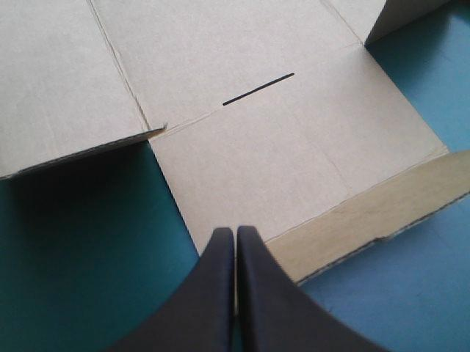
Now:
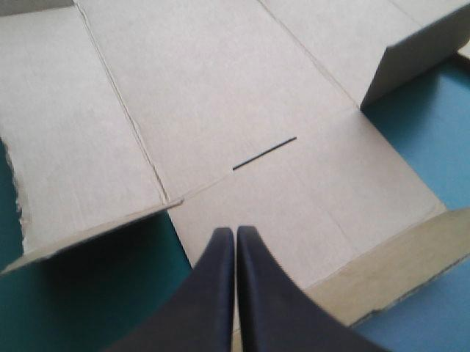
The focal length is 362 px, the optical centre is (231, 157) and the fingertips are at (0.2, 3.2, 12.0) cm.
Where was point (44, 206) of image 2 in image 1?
[13, 133]
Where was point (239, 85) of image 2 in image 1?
[233, 15]
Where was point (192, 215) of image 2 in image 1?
[177, 151]
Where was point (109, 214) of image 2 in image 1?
[85, 144]
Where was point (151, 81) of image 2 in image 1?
[135, 6]
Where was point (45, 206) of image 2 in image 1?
[15, 134]
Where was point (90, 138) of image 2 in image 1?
[66, 64]
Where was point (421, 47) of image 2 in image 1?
out of view
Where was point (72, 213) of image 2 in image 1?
[45, 142]
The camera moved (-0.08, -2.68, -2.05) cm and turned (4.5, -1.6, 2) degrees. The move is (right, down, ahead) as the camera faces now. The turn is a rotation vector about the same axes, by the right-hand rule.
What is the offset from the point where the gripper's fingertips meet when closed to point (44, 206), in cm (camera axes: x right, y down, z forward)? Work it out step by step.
Match in image 1: (13, 133)
Lens distortion: small
Without the rotation = (13, 133) rotated by (-4.5, 1.6, -2) degrees = (27, 169)
Shift in y = 169 − 206 = -37 px
Pixels from centre = 169 − 157 = 12 px
Depth = (focal length × move down − pixels from centre × move ahead) ÷ shift = (362 × (-2.68) − 12 × (-2.05)) ÷ (-37) = (-970.16 − (-24.6)) ÷ (-37) = -945.56 ÷ (-37) = 25.6 cm
Right of the camera ≈ -13.1 cm
Down from the camera ≈ 3.4 cm
Offset = (right, down, depth) − fingertips = (-13.1, 3.4, 25.6) − (0.2, 3.2, 12.0) = (-13.3, 0.2, 13.6) cm
Between the fingers? no
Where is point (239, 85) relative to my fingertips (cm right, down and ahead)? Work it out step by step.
Match in image 1: (233, 15)
Lens distortion: small
Without the rotation = (233, 15) rotated by (-4.5, 1.6, -2) degrees = (239, 47)
Shift in y = 47 − 85 = -38 px
Pixels from centre = 47 − 157 = -110 px
Depth = (focal length × move down − pixels from centre × move ahead) ÷ shift = (362 × (-2.68) − (-110) × (-2.05)) ÷ (-38) = (-970.16 − 225.5) ÷ (-38) = -1195.66 ÷ (-38) = 31.5 cm
Right of the camera = (x − centre x) × depth ÷ focal length = (239 − 231) × 31.5 ÷ 362 = 0.7 cm
Down from the camera = (y − centre y) × depth ÷ focal length = (85 − 157) × 31.5 ÷ 362 = -6.3 cm
Offset = (right, down, depth) − fingertips = (0.7, -6.3, 31.5) − (0.2, 3.2, 12.0) = (0.5, -9.5, 19.5) cm
Between the fingers? no
